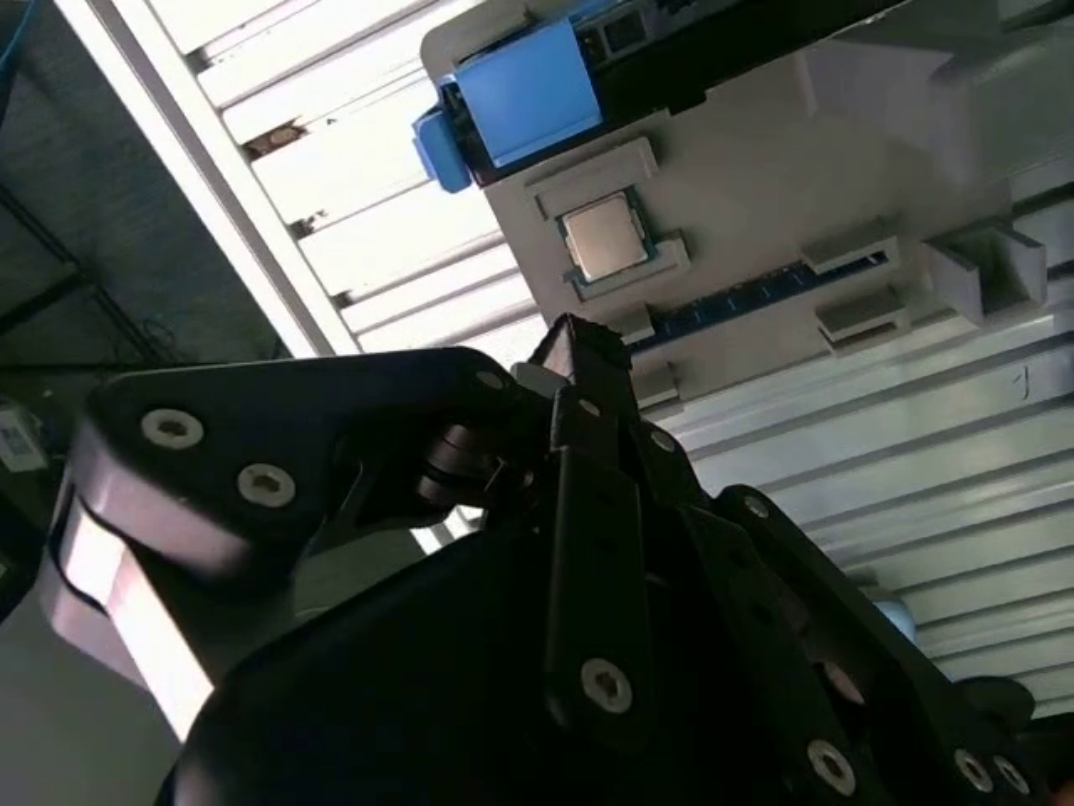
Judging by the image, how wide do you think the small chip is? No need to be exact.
Something like 0.03 m.
